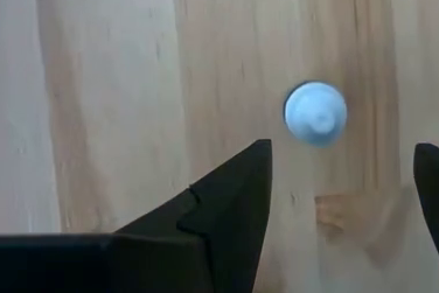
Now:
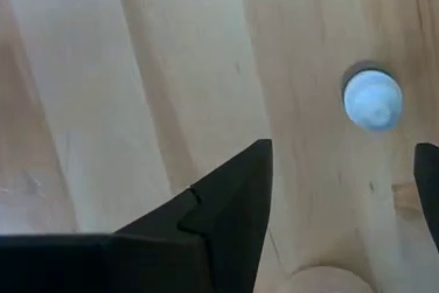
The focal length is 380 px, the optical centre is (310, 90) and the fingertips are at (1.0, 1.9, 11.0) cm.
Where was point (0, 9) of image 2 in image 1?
out of view
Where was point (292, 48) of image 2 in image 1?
[222, 39]
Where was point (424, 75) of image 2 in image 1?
[358, 84]
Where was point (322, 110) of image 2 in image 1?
[248, 111]
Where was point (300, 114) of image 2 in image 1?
[222, 113]
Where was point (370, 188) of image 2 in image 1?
[291, 200]
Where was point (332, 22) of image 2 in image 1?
[266, 17]
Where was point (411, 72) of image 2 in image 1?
[346, 81]
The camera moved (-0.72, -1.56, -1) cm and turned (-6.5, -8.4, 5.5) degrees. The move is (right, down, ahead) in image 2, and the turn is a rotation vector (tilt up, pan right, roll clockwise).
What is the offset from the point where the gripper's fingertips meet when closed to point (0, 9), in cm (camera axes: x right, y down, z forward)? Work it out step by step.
Same point in image 1: out of view, so can't triangulate
Depth by eye ≈ 14.6 cm
Right of the camera ≈ -12.1 cm
Down from the camera ≈ -3.2 cm
Offset = (right, down, depth) − fingertips = (-12.1, -3.2, 14.6) − (1.0, 1.9, 11.0) = (-13.1, -5.1, 3.6) cm
Between the fingers? no
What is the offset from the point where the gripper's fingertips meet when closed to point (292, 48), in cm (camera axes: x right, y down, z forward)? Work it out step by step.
Same point in image 1: (222, 39)
Lens distortion: small
Corrected for the turn = (222, 39) rotated by (6.5, 8.4, -5.5) degrees = (271, 2)
Shift in y = 2 − 48 = -46 px
Pixels from centre = 2 − 90 = -88 px
Depth = (focal length × move down − pixels from centre × move ahead) ÷ shift = (380 × (-1.56) − (-88) × (-1)) ÷ (-46) = (-592.8 − 88) ÷ (-46) = -680.8 ÷ (-46) = 14.8 cm
Right of the camera = (x − centre x) × depth ÷ focal length = (292 − 310) × 14.8 ÷ 380 = -0.7 cm
Down from the camera = (y − centre y) × depth ÷ focal length = (48 − 90) × 14.8 ÷ 380 = -1.6 cm
Offset = (right, down, depth) − fingertips = (-0.7, -1.6, 14.8) − (1.0, 1.9, 11.0) = (-1.7, -3.5, 3.8) cm
Between the fingers? no
